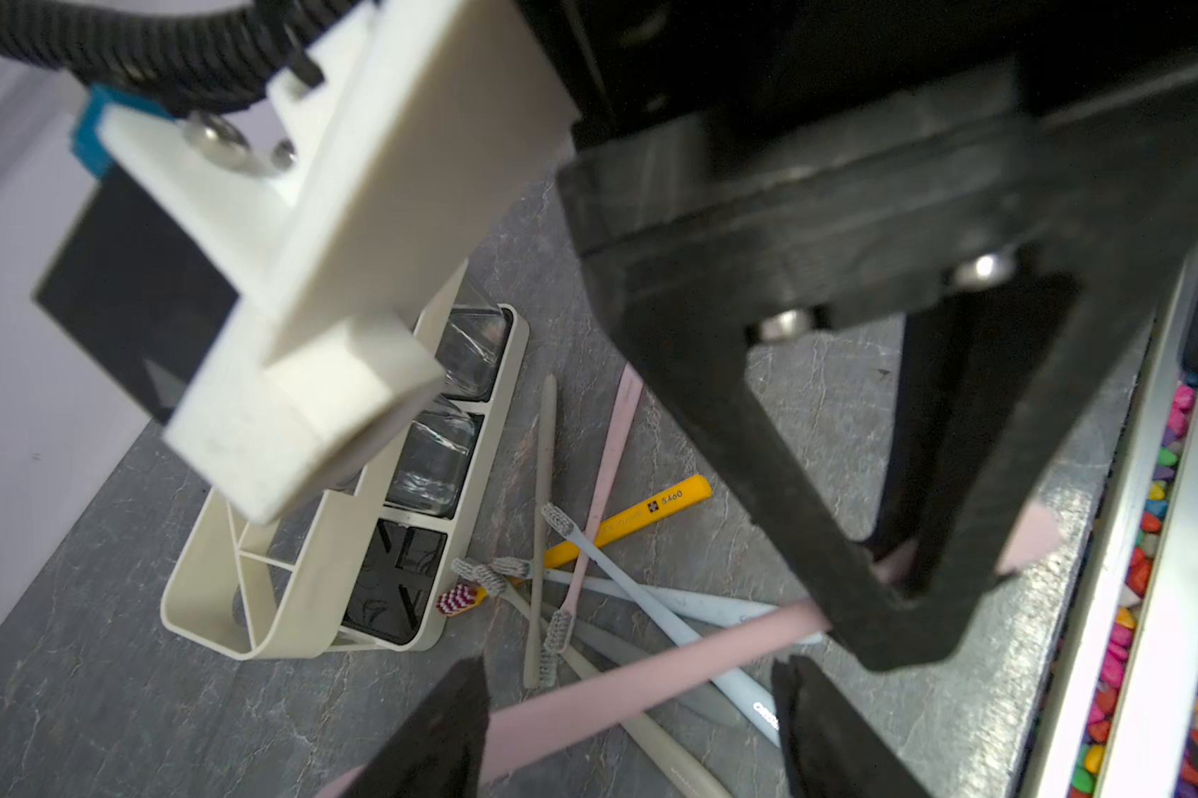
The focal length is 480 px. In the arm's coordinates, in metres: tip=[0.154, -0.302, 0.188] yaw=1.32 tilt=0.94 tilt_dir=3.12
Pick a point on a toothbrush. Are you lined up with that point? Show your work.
Toothbrush: pixel (750, 698)
Spot straight below the gripper: (622, 686)
Gap right in the image ~ 0.012 m
Gap up in the image ~ -0.012 m
Image right, in the arm's axes = (cos(yaw), sin(yaw)) = (cos(1.32), sin(1.32)) = (0.248, 0.969)
Image up, in the arm's axes = (-sin(yaw), cos(yaw)) = (-0.969, 0.248)
Move = gap right * image right + gap up * image up = 0.012 * (0.248, 0.969) + (-0.012) * (-0.969, 0.248) = (0.015, 0.009) m
Goal = tip + move = (0.154, -0.302) + (0.015, 0.009) = (0.169, -0.293) m
Distance to move = sqrt(0.015**2 + 0.009**2) = 0.017 m
Lined up (within 0.02 m)? 0.017 < 0.02, so yes
